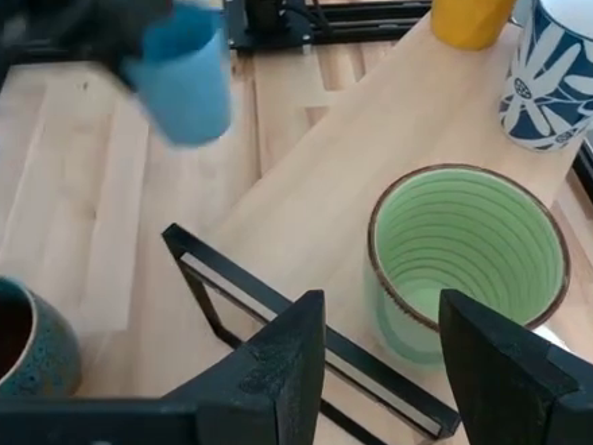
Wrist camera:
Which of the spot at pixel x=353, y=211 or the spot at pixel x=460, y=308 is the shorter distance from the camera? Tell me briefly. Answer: Pretty sure it's the spot at pixel x=460, y=308.
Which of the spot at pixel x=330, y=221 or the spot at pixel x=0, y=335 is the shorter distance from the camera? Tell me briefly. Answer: Pretty sure it's the spot at pixel x=330, y=221.
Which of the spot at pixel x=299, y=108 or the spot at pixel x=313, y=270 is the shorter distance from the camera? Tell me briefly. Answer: Pretty sure it's the spot at pixel x=313, y=270.
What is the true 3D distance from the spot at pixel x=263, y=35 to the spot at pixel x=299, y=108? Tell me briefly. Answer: Looks like 0.141 m.
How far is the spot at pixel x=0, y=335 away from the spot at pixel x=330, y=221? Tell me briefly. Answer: Just about 0.299 m.
